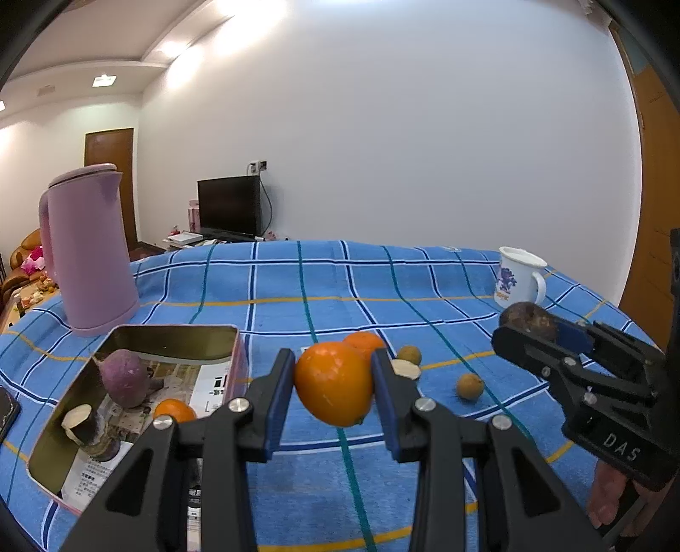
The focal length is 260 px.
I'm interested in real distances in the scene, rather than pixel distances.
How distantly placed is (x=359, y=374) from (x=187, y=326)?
0.626 feet

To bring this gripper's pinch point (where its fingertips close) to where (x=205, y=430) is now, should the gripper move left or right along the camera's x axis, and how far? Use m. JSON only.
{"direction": "left", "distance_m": 0.038}

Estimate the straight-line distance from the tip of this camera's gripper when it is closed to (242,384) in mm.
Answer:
114

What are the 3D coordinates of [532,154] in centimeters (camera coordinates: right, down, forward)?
(101.1, -68.9, 88.9)

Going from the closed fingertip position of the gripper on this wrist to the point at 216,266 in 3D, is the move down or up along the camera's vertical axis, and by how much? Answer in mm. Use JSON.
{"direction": "up", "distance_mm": 73}

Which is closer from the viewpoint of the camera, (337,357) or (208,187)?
(337,357)

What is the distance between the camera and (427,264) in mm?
451

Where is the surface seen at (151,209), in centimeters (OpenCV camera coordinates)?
(-253.1, -113.8, 285.8)

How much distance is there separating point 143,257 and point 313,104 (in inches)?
122.31

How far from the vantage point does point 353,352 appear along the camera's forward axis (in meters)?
0.112

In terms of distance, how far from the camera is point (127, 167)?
9.085 feet

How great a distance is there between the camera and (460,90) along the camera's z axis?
3.108 ft

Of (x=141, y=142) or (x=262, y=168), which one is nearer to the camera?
(x=262, y=168)

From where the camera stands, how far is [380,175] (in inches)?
53.20

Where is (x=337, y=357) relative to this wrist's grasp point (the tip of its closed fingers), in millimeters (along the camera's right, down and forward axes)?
(2, -6, -23)

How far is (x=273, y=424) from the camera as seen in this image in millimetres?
74

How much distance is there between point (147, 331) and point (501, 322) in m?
0.302

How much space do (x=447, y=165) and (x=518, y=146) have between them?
42.6cm

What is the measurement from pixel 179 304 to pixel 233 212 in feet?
5.565

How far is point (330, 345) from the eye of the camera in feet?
0.374

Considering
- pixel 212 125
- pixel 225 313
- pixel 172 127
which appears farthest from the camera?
pixel 172 127

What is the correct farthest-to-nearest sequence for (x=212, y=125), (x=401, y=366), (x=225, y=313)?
(x=212, y=125), (x=225, y=313), (x=401, y=366)

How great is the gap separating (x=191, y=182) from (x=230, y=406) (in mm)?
2818

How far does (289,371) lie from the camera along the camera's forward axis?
0.340ft

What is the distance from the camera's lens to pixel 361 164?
137.9 centimetres

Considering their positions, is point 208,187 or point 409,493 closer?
point 409,493

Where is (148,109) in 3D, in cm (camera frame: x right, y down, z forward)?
(-272.8, -267.6, 237.3)
